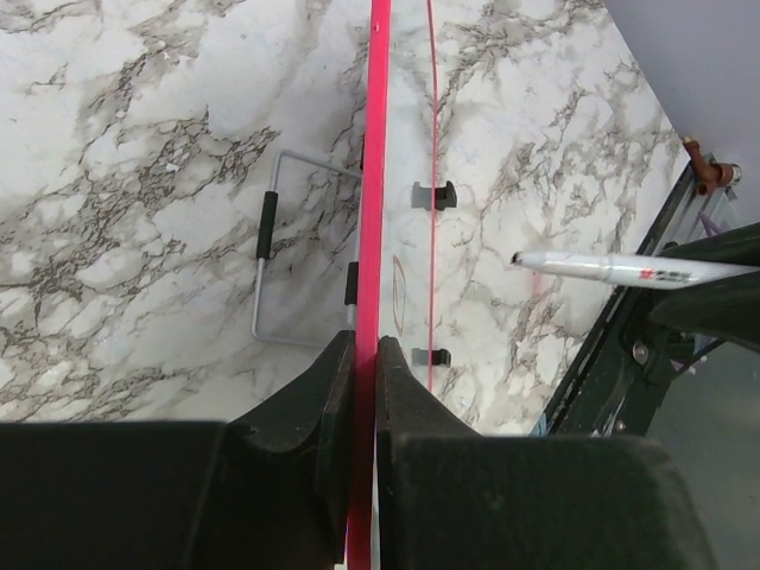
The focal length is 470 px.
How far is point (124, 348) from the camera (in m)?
0.304
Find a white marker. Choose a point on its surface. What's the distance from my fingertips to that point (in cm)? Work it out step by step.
Where the fingertips would meet: pixel (363, 349), depth: about 14.9 cm
White marker: pixel (615, 270), depth: about 14.5 cm
Ahead = object depth - fingertip depth = 14.5 - 14.9 = -0.4 cm
Right of the fingertips: about 7.9 cm
Down from the fingertips: about -2.5 cm
Total distance = sqrt(ahead^2 + right^2 + down^2) = sqrt((-0.4)^2 + 7.9^2 + (-2.5)^2) = 8.3 cm
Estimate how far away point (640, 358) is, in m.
0.575
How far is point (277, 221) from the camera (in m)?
0.369
